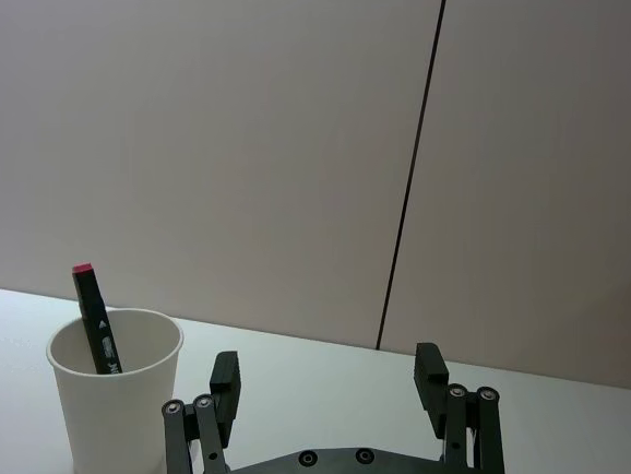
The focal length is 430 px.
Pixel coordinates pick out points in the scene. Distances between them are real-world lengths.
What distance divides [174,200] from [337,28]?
26.3 cm

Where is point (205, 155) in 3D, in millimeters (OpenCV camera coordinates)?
(-124, -92, 485)

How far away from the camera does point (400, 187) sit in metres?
0.47

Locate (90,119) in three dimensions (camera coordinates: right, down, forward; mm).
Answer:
(-255, -133, 483)

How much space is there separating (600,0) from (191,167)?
44.2cm

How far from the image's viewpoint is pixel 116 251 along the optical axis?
53.3 cm

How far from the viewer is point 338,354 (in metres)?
0.52

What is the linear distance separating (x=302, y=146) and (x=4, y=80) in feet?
1.12

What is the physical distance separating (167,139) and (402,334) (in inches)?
14.18

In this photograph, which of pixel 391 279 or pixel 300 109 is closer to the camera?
pixel 300 109

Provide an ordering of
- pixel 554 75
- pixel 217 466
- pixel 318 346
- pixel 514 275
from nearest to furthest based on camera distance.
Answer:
pixel 217 466, pixel 554 75, pixel 514 275, pixel 318 346

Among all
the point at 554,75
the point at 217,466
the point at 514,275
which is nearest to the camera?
the point at 217,466

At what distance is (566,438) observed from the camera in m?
0.43

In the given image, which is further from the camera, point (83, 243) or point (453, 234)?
point (83, 243)

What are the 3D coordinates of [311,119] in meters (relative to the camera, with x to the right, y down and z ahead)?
(-0.004, -0.126, 0.461)

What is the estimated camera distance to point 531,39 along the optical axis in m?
0.41

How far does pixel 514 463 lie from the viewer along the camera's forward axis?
39.3 cm

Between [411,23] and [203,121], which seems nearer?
[411,23]

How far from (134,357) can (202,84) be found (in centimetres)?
28.7

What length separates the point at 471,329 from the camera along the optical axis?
0.52 metres

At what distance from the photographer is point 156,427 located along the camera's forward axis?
1.012 ft

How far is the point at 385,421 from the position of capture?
16.60 inches

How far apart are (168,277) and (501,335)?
0.41 meters
